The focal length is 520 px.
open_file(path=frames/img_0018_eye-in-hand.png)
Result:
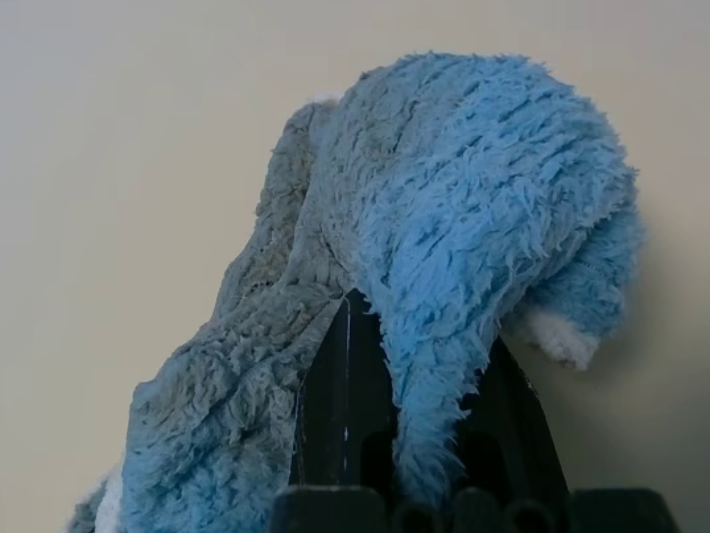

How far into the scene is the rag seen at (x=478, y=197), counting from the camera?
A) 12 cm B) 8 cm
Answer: B
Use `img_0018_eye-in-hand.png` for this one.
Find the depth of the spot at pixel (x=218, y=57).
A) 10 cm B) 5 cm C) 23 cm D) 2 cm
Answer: C
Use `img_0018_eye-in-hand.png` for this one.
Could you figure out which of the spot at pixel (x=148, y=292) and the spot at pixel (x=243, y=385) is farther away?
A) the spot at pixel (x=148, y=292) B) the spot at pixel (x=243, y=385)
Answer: A
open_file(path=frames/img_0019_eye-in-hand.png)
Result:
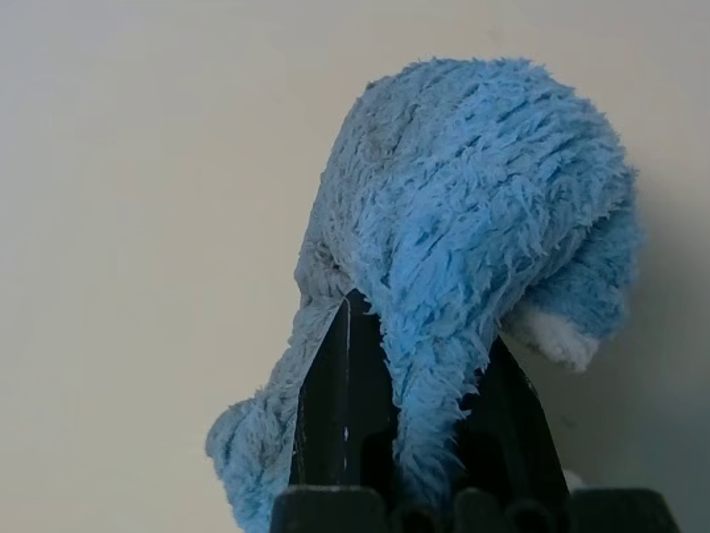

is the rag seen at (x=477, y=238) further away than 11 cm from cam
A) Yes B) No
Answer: B
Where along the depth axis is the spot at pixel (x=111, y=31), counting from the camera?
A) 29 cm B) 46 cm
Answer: A
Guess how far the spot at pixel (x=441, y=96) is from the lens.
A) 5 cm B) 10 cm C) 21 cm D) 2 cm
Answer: B
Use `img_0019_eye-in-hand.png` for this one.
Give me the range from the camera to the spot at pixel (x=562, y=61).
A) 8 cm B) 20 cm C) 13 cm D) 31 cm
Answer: B
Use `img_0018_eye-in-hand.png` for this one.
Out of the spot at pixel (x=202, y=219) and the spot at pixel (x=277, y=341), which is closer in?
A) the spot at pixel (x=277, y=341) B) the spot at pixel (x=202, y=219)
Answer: A
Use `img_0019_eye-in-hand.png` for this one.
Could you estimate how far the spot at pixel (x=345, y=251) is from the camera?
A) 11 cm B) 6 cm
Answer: A
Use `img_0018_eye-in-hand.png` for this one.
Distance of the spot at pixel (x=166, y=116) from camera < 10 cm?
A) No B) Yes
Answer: A
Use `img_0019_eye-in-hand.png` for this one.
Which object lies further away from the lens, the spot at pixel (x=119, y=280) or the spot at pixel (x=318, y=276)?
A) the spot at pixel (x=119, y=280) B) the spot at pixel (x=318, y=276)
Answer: A
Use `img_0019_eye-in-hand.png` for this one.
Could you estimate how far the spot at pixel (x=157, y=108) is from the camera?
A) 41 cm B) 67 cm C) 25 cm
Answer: C
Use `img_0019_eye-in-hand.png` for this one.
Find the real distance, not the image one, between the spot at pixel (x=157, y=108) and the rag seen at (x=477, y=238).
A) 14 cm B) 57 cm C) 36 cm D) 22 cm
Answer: D
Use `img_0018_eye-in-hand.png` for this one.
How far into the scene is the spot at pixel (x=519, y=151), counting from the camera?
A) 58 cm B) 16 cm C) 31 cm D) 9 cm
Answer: D
